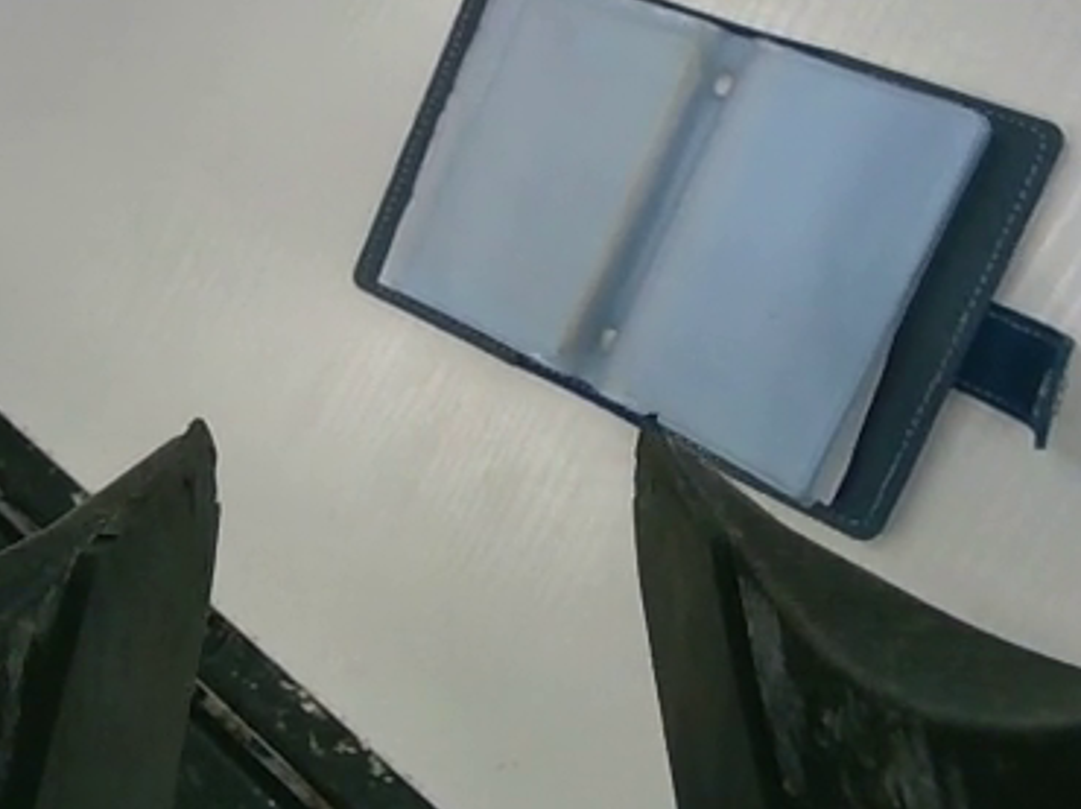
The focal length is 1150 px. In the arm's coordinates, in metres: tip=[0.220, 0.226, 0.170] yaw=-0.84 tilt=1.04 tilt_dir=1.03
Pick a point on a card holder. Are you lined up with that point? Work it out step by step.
Card holder: at (743, 235)
Spot straight below the gripper: (726, 443)
Error right in the image: about 0.010 m
Error up in the image: about 0.050 m
Image right, in the arm's axes = (cos(yaw), sin(yaw)) = (cos(-0.84), sin(-0.84)) = (0.667, -0.745)
Image up, in the arm's axes = (-sin(yaw), cos(yaw)) = (0.745, 0.667)
Move = error right * image right + error up * image up = 0.010 * (0.667, -0.745) + 0.050 * (0.745, 0.667) = (0.044, 0.026) m
Goal = tip + move = (0.220, 0.226) + (0.044, 0.026) = (0.264, 0.252) m
Length of the move = sqrt(0.044^2 + 0.026^2) = 0.051 m
Lined up (within 0.02 m)? 0.051 >= 0.02, so no
